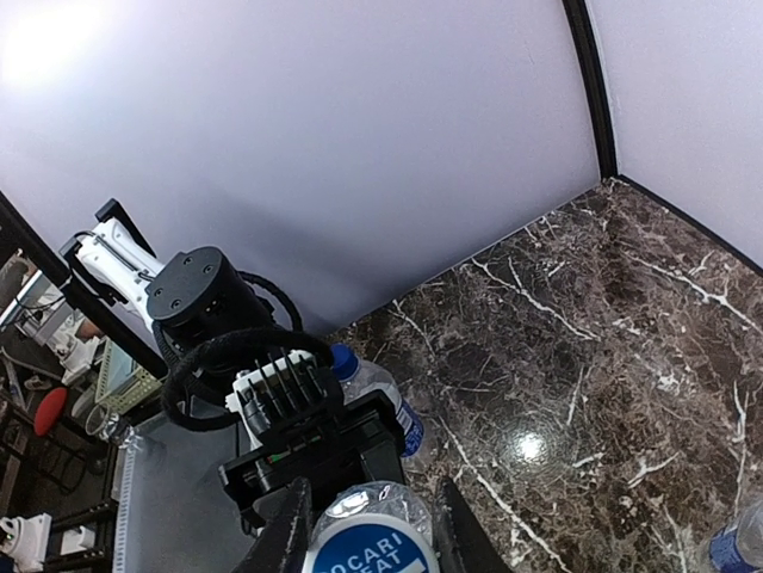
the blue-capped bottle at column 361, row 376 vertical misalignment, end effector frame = 148 mm down
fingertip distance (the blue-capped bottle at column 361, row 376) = 281 mm
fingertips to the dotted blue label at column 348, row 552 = 25 mm
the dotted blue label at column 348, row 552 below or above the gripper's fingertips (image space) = below
